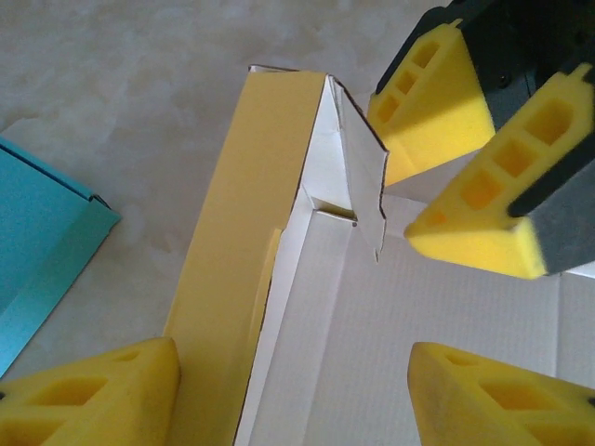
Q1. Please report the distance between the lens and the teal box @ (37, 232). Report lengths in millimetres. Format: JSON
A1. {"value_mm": 191}

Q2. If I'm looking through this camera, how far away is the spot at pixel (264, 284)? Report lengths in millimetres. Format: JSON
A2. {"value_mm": 99}

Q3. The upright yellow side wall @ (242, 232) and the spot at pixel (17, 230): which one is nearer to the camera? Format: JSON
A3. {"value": "upright yellow side wall @ (242, 232)"}

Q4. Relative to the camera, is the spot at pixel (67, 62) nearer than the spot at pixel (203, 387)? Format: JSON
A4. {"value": false}

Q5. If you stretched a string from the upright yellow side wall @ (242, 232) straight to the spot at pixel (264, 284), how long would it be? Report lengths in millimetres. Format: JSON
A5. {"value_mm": 16}

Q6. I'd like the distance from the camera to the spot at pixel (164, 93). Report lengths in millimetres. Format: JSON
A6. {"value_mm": 254}

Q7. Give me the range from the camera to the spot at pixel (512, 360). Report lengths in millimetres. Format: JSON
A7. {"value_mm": 235}

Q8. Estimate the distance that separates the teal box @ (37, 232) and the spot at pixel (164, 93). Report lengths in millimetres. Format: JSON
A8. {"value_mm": 123}

